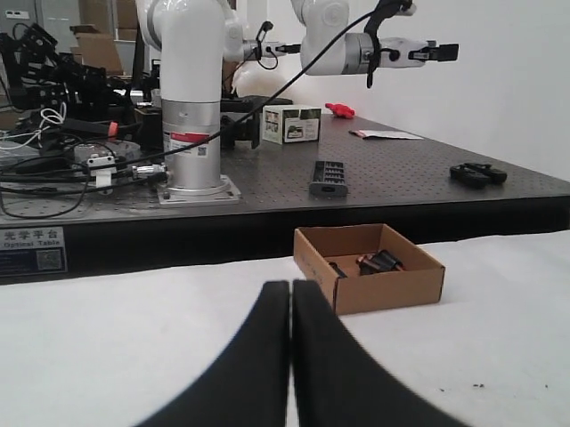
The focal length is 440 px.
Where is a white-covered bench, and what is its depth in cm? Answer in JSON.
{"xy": [107, 338], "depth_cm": 46.2}
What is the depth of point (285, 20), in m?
2.781
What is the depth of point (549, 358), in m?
0.465
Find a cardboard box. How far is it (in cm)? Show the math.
Pixel: (393, 289)
Edge pixels: (302, 272), (442, 265)
Apparent span = √((442 − 302)² + (272 − 265)²) = 140 px
Physical span ≈ 18.2 cm
Depth = focal length × physical span / apparent span = 440 × 18.2 / 140 = 57.2 cm
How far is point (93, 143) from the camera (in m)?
0.761
